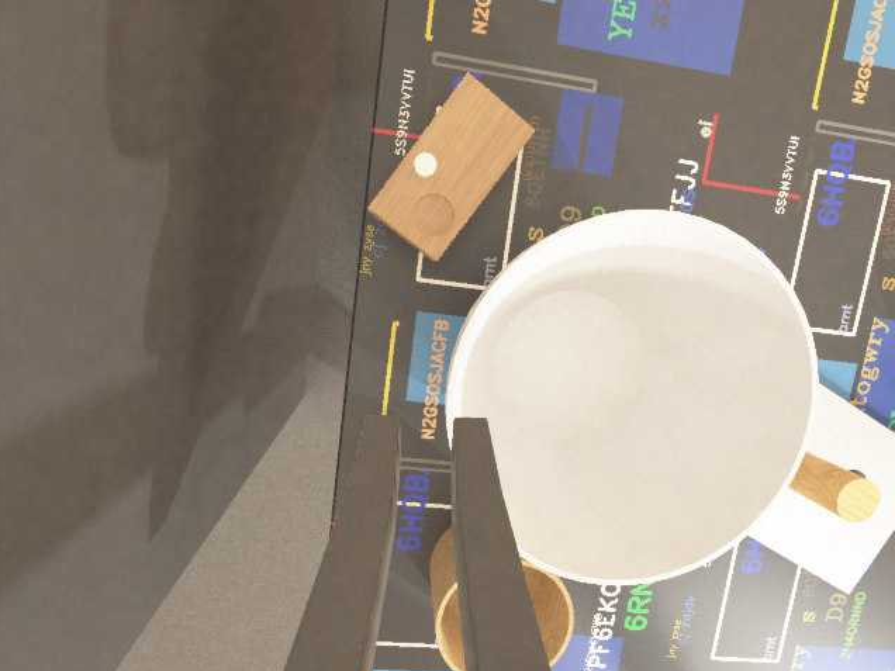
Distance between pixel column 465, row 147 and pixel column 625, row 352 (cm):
18.2
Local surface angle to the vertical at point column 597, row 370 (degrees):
90
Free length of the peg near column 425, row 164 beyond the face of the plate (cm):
0.7
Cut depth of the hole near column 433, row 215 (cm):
0.4
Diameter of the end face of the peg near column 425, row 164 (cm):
1.4
